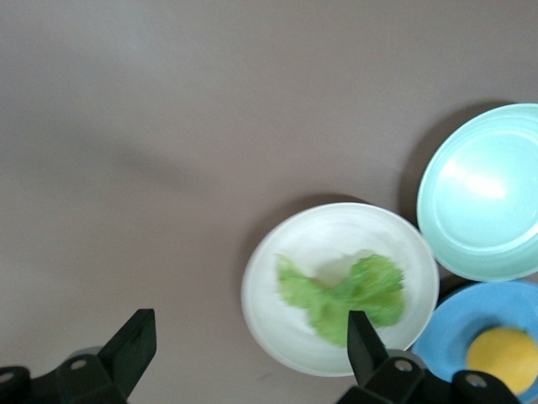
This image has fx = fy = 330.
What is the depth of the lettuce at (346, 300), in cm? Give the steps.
True size ≈ 14.7 cm
Endpoints: (285, 302), (406, 299)
Size in pixels = √((406 − 285)² + (302 − 299)²) = 121 px
Distance from the camera = focal length × true size ÷ size in pixels = 330 × 14.7 ÷ 121 = 40.1 cm
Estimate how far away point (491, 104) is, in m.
0.352
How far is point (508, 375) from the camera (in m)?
0.365
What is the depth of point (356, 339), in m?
0.134
